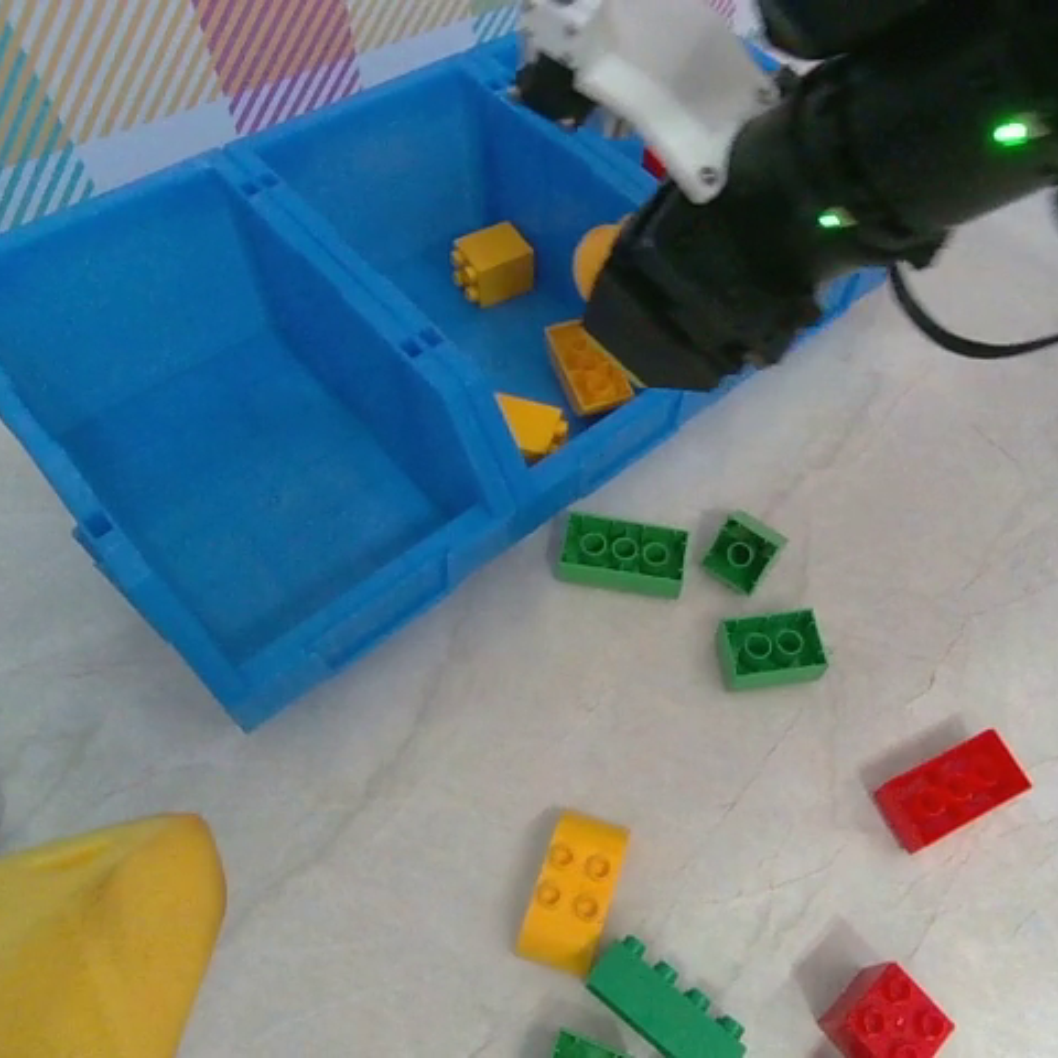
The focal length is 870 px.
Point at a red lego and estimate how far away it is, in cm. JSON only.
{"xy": [929, 803], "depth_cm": 39.0}
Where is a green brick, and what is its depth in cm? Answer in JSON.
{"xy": [620, 556], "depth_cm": 44.1}
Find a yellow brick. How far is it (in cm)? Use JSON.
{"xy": [560, 931], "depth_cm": 35.0}
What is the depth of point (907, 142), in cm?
21.6
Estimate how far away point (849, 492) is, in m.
0.502
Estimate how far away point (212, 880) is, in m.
0.093
